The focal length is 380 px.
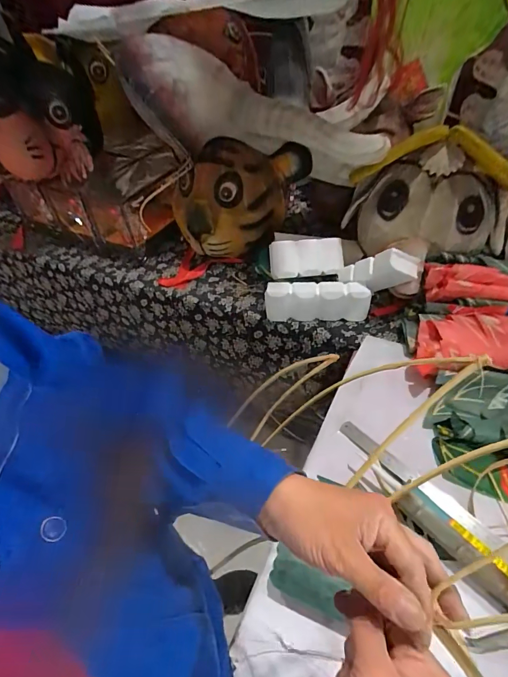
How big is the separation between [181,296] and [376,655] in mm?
1094

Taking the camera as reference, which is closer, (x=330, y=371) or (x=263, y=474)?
(x=263, y=474)

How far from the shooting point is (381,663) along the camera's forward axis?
0.230 meters

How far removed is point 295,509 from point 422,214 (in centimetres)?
95.5

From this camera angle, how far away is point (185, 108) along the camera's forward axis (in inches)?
39.72

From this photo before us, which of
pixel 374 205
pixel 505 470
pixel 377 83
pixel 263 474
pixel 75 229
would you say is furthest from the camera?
pixel 75 229

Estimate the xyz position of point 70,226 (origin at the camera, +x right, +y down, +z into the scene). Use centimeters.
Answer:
(-69.6, -41.8, 147.1)

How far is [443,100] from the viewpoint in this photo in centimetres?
126.1

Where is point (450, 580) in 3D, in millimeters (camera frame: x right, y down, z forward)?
(148, 183, 272)

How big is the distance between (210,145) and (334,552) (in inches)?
48.95

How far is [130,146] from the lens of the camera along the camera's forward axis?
1.543m

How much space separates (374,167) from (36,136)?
1066mm

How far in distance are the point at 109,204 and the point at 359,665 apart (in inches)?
54.84

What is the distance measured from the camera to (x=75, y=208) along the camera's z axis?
54.15 inches

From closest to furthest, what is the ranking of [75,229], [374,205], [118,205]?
[374,205], [118,205], [75,229]

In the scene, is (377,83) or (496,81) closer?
(377,83)

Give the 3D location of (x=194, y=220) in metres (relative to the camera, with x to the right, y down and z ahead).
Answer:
(-0.188, -0.366, 1.221)

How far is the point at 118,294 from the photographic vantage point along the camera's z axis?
4.421ft

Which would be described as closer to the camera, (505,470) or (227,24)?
(505,470)

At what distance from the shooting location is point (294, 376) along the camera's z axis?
117.3 cm

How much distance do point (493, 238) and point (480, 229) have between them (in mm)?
105

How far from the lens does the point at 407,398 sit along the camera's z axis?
34.91 inches

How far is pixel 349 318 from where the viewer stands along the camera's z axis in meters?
1.058
